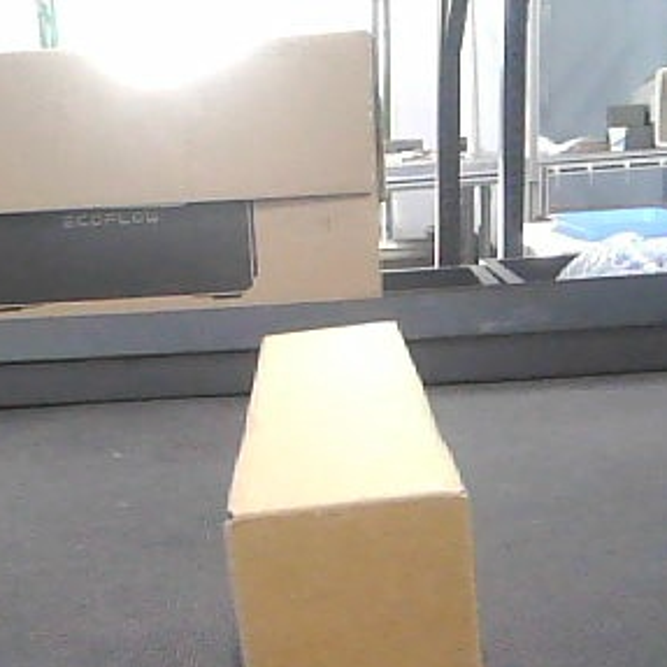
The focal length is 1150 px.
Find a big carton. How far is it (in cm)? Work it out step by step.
Location: (96, 205)
Edges: (94, 61), (110, 310)
Apparent span = √((110 − 94)² + (310 − 61)²) = 250 px
Actual span ≈ 20.0 cm
Depth = focal length × actual span / apparent span = 1150 × 20.0 / 250 = 92.0 cm
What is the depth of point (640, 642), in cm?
49.6
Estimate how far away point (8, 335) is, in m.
0.983
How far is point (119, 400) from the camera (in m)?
1.002
